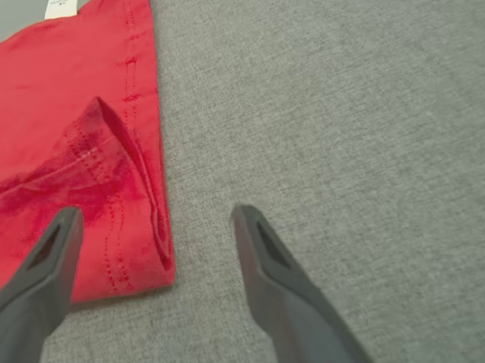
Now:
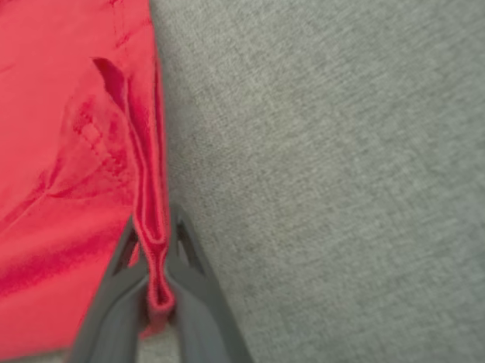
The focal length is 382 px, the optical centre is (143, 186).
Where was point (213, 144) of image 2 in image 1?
out of view
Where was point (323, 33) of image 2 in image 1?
[357, 277]
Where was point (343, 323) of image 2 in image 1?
out of view
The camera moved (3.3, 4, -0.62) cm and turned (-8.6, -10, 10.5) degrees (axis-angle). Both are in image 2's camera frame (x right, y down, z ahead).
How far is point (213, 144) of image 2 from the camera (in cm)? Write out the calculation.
In image 1: out of view, so can't triangulate
Depth by eye ≈ 11.4 cm
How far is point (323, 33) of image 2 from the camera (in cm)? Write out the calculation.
In image 1: (357, 277)
Lens distortion: small
With the camera's turn undone = (357, 277) rotated by (8.6, 10, -10.5) degrees = (460, 175)
Shift in y = 175 − 33 = 142 px
Pixels from centre = 175 − 186 = -11 px
Depth = (focal length × move down − pixels from centre × move ahead) / shift = (382 × 4 − (-11) × (-0.62)) / 142 = (1528 − 6.82) / 142 = 1521.18 / 142 = 10.7 cm
